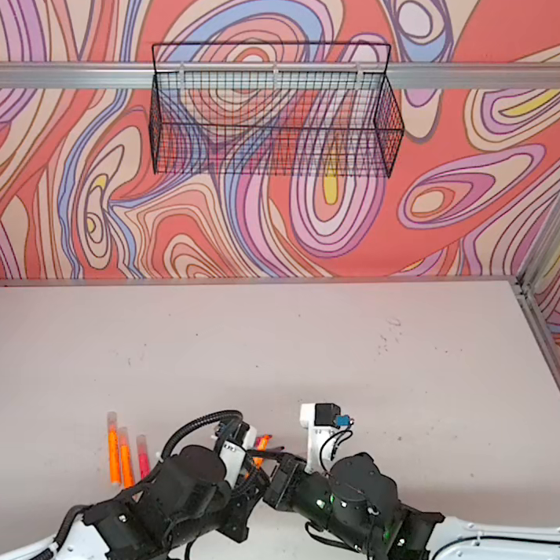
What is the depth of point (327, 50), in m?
0.93
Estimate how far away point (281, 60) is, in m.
0.94
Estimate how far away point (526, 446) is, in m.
1.00
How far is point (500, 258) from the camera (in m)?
1.27
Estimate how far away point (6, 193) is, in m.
1.10
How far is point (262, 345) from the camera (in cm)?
112.7
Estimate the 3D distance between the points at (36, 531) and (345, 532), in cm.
34.5
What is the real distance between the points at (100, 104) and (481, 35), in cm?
62.8
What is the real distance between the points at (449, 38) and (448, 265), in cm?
49.4
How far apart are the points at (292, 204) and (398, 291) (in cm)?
31.1
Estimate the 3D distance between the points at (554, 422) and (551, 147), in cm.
50.4
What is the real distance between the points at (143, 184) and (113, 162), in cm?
7.3
